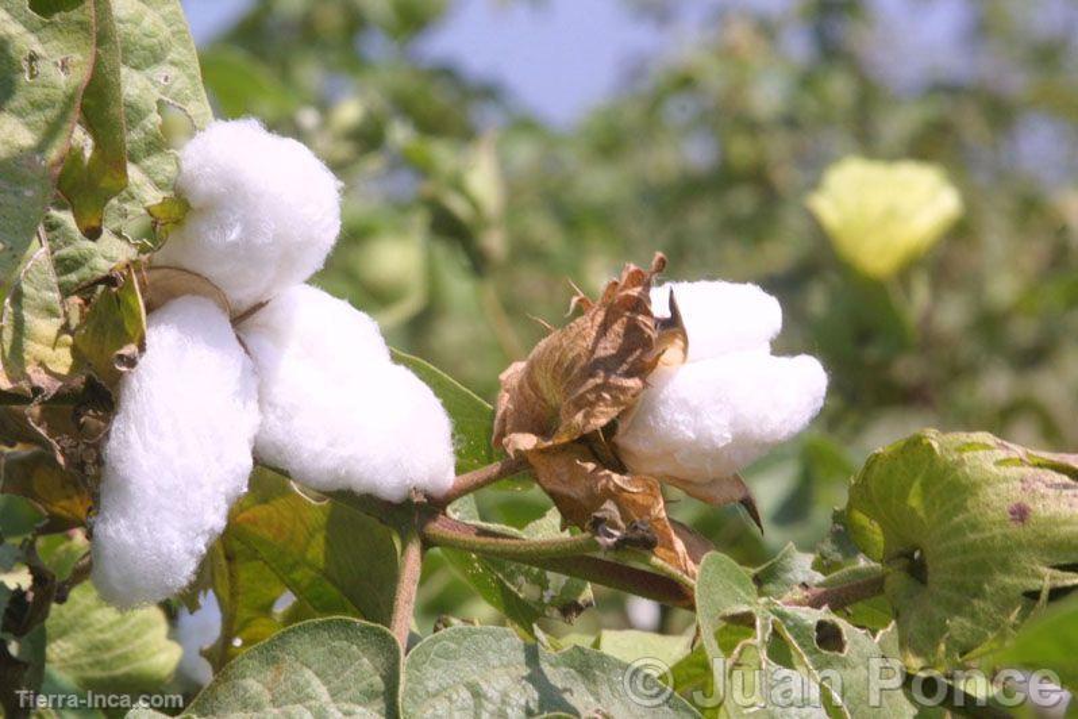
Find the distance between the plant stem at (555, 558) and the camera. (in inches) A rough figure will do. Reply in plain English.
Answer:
14 inches or so.
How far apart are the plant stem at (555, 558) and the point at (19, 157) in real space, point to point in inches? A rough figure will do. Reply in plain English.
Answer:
I get 4 inches.
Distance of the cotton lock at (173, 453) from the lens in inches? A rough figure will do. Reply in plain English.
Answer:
About 13 inches from the camera.
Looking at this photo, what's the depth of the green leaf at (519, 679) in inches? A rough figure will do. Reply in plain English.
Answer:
The depth is 13 inches.
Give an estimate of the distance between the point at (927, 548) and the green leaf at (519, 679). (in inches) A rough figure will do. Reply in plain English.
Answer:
approx 3 inches
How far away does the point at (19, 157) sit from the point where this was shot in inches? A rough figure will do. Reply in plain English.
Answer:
Its depth is about 13 inches.
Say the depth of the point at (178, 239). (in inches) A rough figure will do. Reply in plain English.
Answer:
Close to 13 inches.
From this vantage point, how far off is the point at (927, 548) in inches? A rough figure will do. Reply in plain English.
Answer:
It's roughly 14 inches from the lens.
